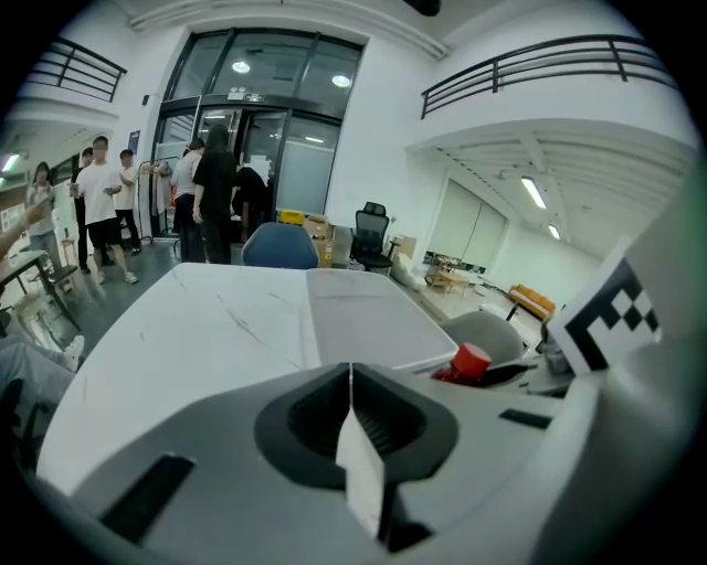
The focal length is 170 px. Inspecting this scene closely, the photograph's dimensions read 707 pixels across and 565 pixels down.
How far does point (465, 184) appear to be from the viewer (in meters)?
3.17

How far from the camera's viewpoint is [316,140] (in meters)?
2.29

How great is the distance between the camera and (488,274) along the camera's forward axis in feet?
16.44

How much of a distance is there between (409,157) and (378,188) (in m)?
0.89

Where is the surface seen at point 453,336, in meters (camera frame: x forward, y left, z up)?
(0.581, -0.400, -0.209)

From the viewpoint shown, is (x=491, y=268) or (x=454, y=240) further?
(x=491, y=268)

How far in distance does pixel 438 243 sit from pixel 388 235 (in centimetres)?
169.3

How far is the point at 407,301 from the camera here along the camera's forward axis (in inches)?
12.26

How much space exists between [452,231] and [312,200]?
11.258 feet

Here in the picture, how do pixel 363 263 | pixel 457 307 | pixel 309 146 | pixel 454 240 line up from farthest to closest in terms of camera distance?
pixel 454 240
pixel 457 307
pixel 309 146
pixel 363 263

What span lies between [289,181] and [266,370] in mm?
3104

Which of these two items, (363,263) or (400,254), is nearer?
(363,263)

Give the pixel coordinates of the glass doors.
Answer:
[262, 141]

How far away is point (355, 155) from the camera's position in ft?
7.81

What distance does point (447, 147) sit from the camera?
2309 mm

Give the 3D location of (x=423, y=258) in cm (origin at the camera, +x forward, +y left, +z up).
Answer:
(376.5, -171.4, 58.0)

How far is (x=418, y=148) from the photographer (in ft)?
7.74

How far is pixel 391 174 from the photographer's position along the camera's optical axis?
8.805 feet
